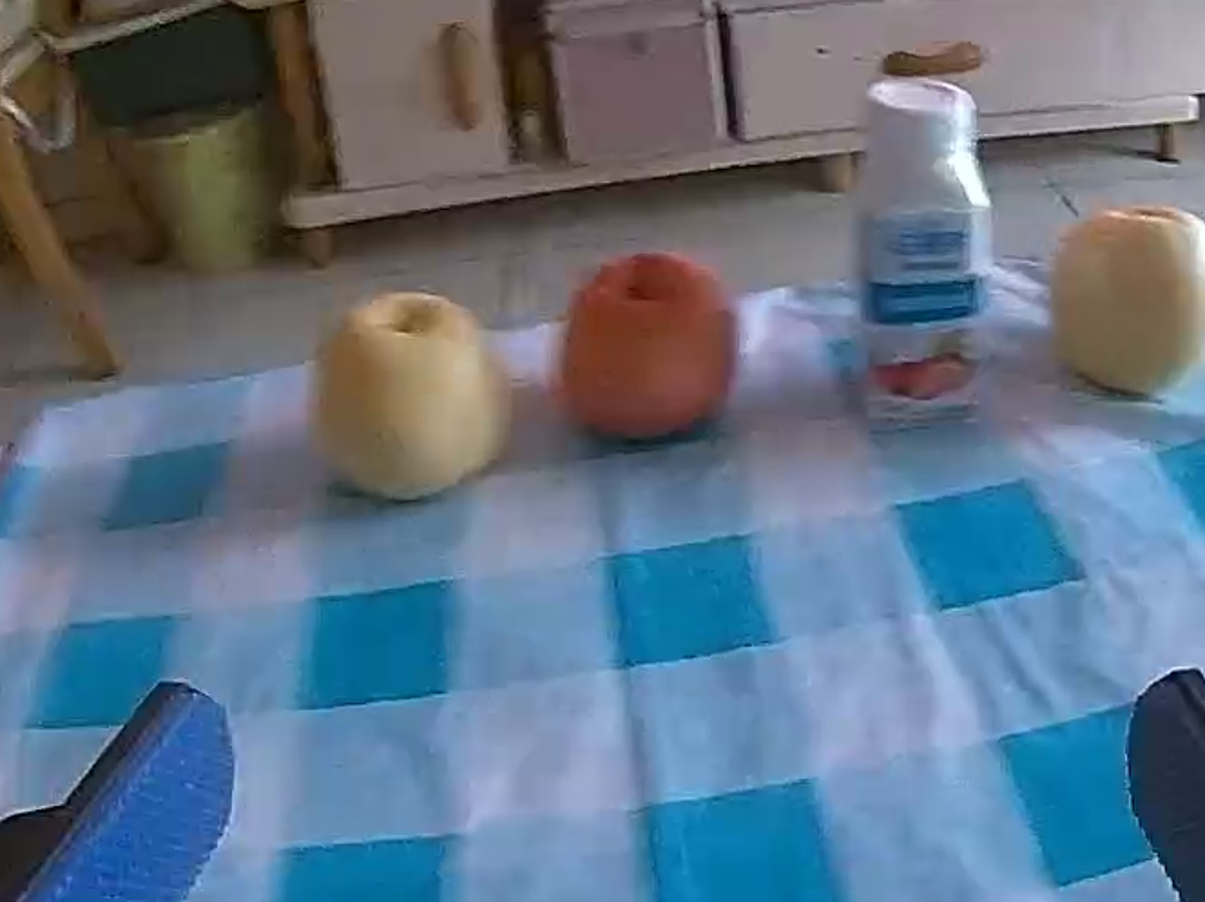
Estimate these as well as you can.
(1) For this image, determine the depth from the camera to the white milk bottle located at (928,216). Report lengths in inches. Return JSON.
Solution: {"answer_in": 15.4}
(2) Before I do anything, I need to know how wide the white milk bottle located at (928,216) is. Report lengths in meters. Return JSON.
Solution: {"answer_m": 0.050}
